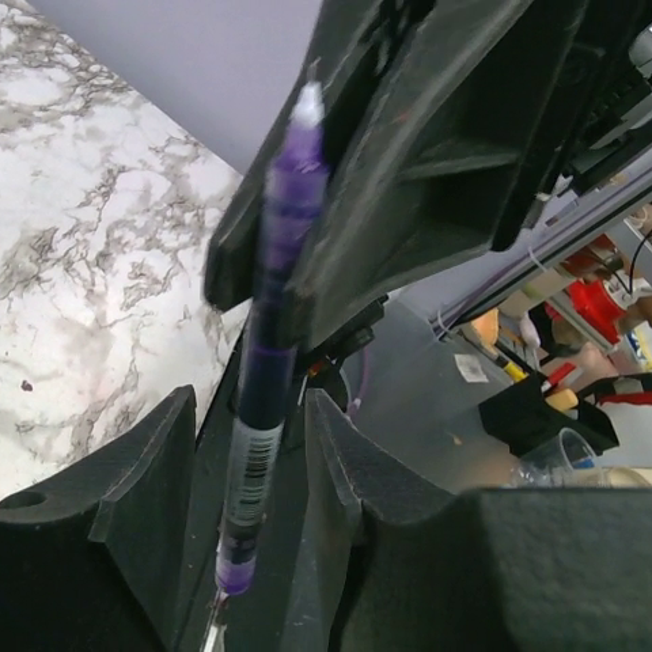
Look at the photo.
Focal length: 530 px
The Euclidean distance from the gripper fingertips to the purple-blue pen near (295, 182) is 0.080 m.
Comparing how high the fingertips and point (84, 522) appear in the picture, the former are higher.
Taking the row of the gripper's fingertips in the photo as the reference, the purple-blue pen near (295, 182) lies above it.
